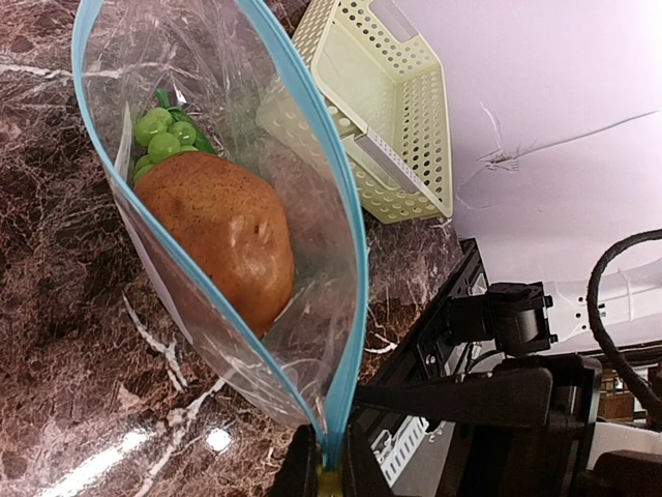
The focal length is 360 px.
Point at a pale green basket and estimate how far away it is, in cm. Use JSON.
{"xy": [378, 75], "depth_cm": 47.1}
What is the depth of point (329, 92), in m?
0.234
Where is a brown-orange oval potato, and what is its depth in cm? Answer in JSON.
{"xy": [221, 211], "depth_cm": 12.8}
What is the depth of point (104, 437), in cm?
16.0
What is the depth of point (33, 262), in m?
0.152
